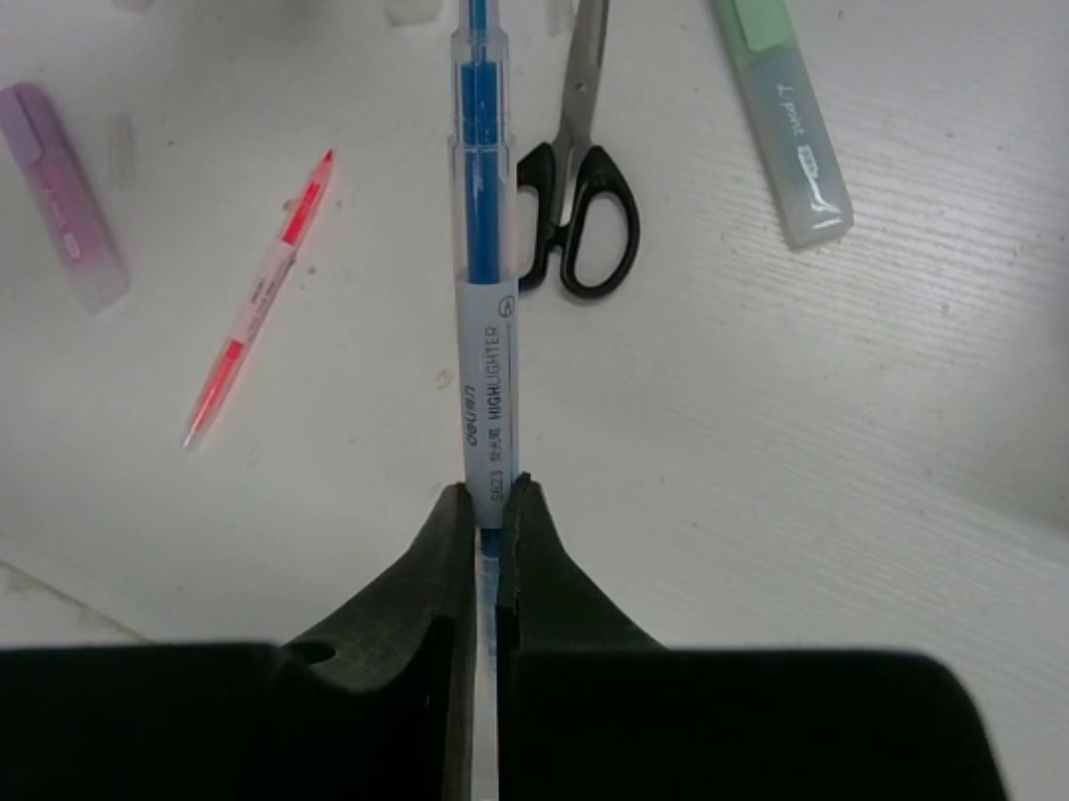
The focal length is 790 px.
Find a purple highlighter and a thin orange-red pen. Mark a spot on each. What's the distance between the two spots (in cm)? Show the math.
Purple highlighter: at (20, 106), depth ≈ 36.8 cm
Thin orange-red pen: at (281, 255), depth ≈ 34.3 cm
Gap in the image plane ≈ 15.3 cm
Depth gap = 36.8 − 34.3 = 2.5 cm
Distance = √(gap in the image plane² + depth gap²) = √(15.3² + 2.5²) = 15.5 cm
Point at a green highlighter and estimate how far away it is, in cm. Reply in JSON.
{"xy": [797, 154], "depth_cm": 29.1}
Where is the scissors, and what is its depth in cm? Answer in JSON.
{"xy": [573, 163], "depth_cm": 31.8}
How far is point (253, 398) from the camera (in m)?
0.348
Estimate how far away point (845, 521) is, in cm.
29.3
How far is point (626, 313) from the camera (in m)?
0.314
